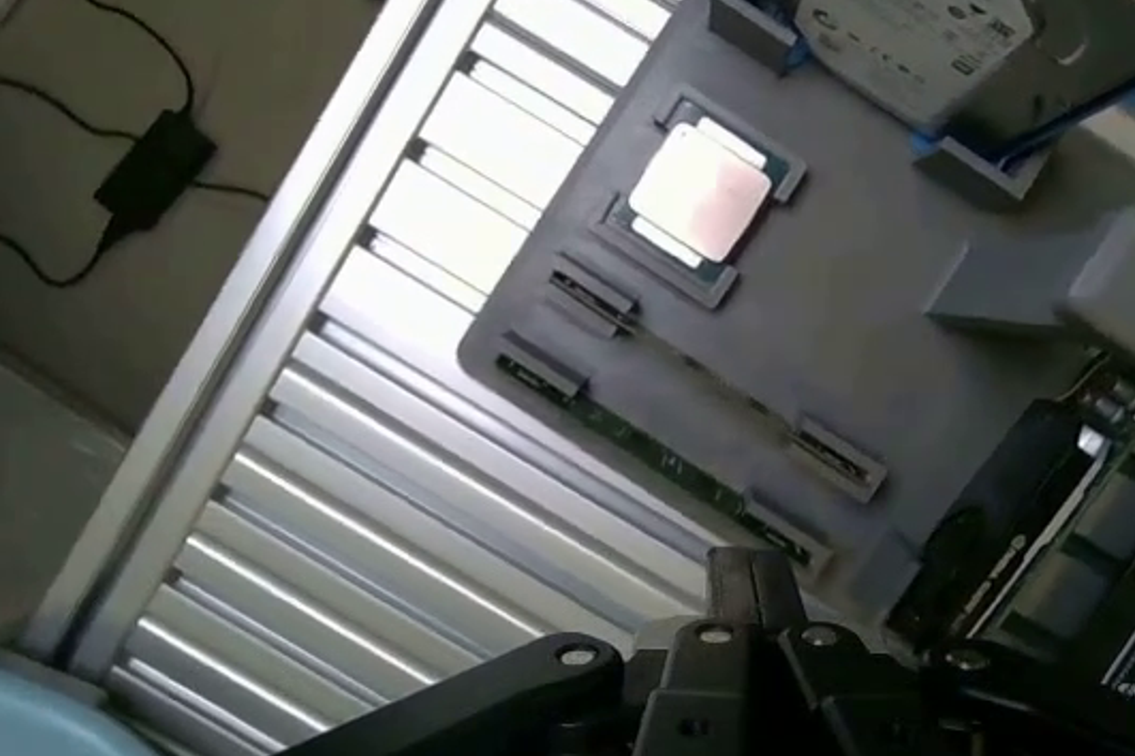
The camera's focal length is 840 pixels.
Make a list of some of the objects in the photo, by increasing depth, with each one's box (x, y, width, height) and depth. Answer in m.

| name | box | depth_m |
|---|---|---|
| computer processor chip | [628, 124, 146, 139] | 0.307 |
| black power adapter | [94, 111, 124, 124] | 1.145 |

